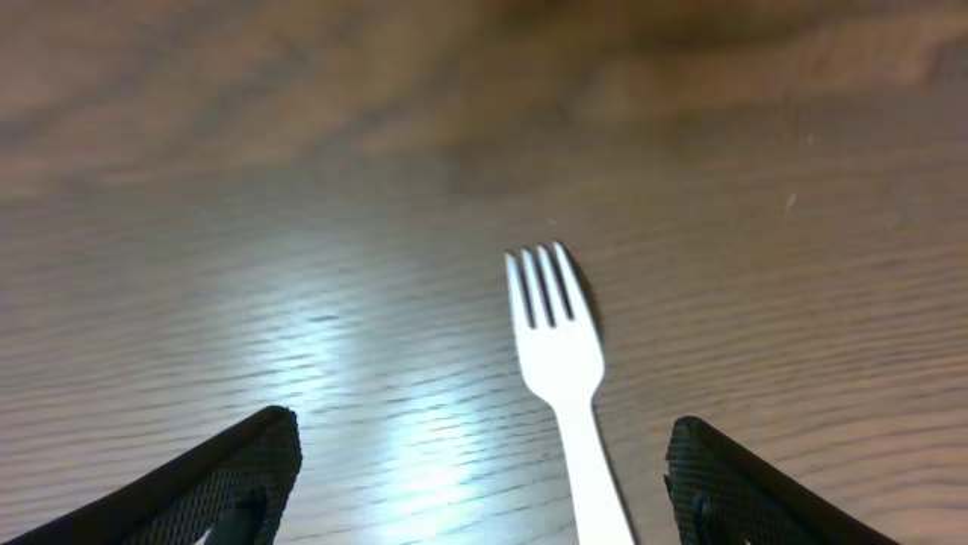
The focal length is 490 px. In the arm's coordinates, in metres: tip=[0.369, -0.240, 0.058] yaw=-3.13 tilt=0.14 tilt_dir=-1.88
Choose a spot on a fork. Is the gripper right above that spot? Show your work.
Fork: at (555, 338)
Going straight down, the gripper lands at: (470, 314)
Offset right in the picture ≈ 0.027 m
Offset up in the picture ≈ -0.006 m
Picture right, in the arm's axes = (cos(yaw), sin(yaw)) = (cos(-3.13), sin(-3.13)) = (-1.000, -0.012)
Picture up, in the arm's axes = (-sin(yaw), cos(yaw)) = (0.012, -1.000)
Move = offset right · picture right + offset up · picture up = 0.027 · (-1.000, -0.012) + (-0.006) · (0.012, -1.000) = (-0.027, 0.006) m
New position = tip + move = (0.369, -0.240) + (-0.027, 0.006) = (0.342, -0.234) m
Length of the move = √((-0.027)² + 0.006²) = 0.028 m
Lined up (within 0.02 m)? 0.028 ≥ 0.02, so no
